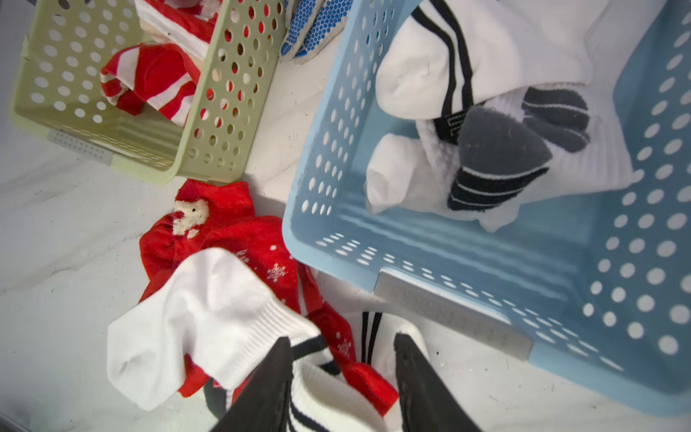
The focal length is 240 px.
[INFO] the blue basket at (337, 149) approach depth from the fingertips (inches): 4.8
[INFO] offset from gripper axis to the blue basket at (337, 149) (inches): left by 0.2 and up by 1.8
